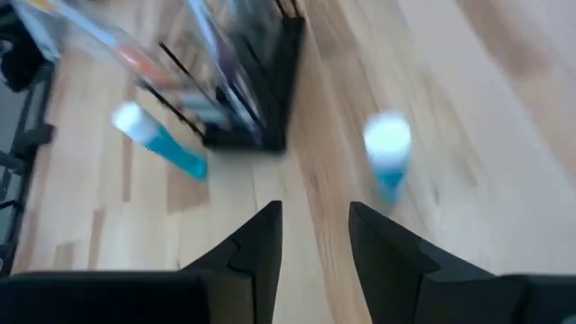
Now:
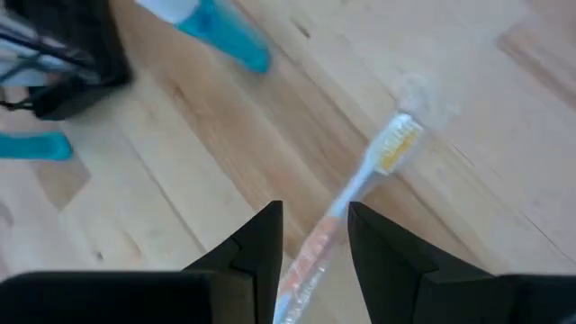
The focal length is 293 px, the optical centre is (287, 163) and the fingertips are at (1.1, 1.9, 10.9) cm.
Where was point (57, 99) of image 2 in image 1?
[219, 138]
